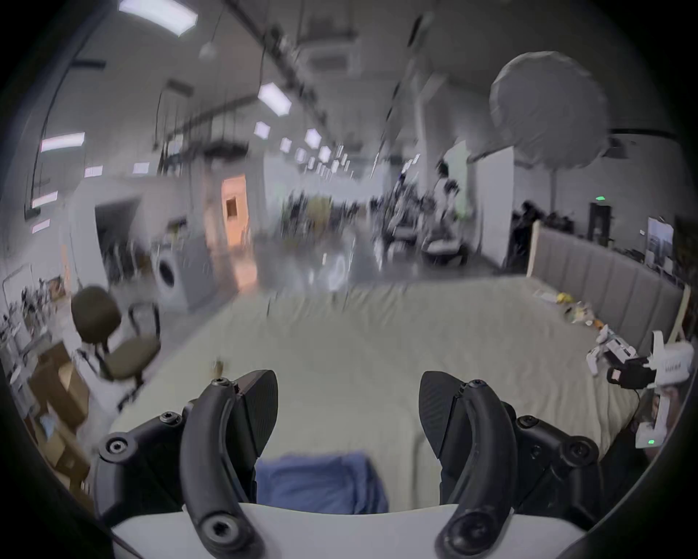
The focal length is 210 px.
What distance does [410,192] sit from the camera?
11.789ft

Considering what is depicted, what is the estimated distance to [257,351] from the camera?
0.682 metres

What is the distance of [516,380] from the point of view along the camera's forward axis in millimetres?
430

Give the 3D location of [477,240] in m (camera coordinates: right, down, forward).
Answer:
(2.475, -0.778, 3.463)

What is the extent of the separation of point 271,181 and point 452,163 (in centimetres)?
569.3

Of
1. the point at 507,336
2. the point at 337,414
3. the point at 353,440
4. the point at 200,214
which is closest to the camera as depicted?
the point at 353,440

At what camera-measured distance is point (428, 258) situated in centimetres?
306.9

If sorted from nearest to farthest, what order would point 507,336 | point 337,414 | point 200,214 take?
point 337,414, point 507,336, point 200,214

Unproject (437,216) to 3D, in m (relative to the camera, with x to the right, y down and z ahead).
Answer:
(1.375, -0.993, 2.933)

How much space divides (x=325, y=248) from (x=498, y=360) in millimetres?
4431

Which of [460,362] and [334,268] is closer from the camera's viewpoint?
[460,362]

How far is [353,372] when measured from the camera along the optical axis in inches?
22.60

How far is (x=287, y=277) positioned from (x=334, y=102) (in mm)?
6817

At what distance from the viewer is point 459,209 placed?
3479 mm

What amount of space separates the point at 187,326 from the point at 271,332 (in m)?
1.767

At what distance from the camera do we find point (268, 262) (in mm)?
4084

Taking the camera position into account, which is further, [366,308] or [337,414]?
[366,308]

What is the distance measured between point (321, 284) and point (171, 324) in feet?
6.520

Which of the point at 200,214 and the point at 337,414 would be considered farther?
the point at 200,214

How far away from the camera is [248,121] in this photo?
5.384 m

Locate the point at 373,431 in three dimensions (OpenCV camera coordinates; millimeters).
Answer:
(54, 344, 389)

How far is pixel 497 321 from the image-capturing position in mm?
717

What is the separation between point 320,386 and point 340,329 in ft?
0.922
